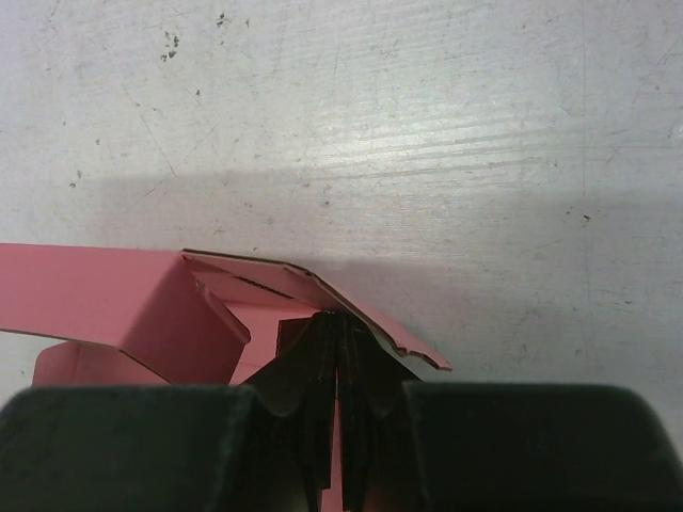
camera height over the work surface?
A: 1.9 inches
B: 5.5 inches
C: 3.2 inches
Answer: B
